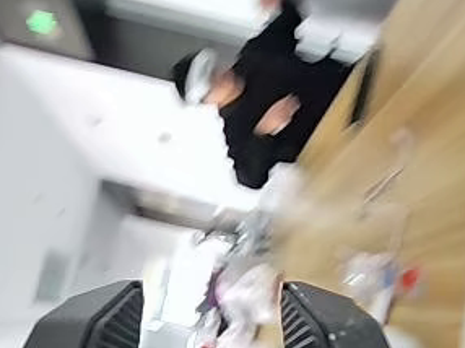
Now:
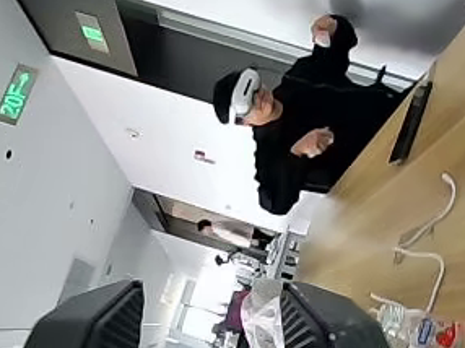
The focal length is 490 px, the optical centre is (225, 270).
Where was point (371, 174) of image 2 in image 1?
[332, 140]
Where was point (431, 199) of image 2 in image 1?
[387, 156]
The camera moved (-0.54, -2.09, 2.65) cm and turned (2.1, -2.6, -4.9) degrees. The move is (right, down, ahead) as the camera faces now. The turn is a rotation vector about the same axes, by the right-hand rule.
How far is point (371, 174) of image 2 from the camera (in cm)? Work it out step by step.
Same point in image 1: (332, 140)
Lens distortion: small
Corrected for the turn = (332, 140) rotated by (-2.1, 2.6, 4.9) degrees = (365, 168)
Shift in x = 365 - 371 = -6 px, too small to triangulate
Depth ≈ 125.4 cm
